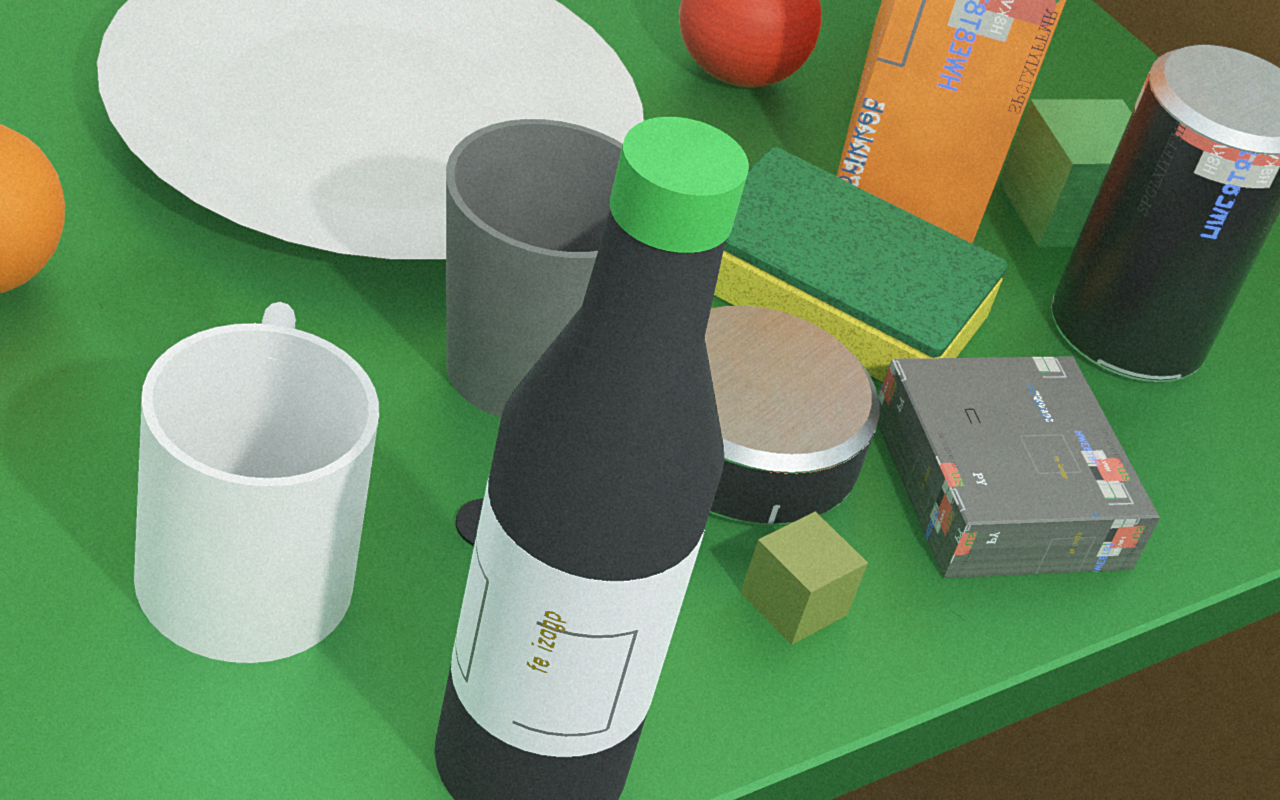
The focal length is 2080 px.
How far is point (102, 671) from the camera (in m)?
0.63
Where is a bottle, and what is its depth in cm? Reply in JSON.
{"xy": [598, 494], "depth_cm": 52.3}
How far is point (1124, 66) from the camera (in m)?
1.01
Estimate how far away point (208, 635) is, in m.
0.64
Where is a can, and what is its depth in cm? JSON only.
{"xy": [786, 415], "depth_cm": 72.4}
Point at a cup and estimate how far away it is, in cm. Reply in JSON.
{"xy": [505, 275], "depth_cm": 69.3}
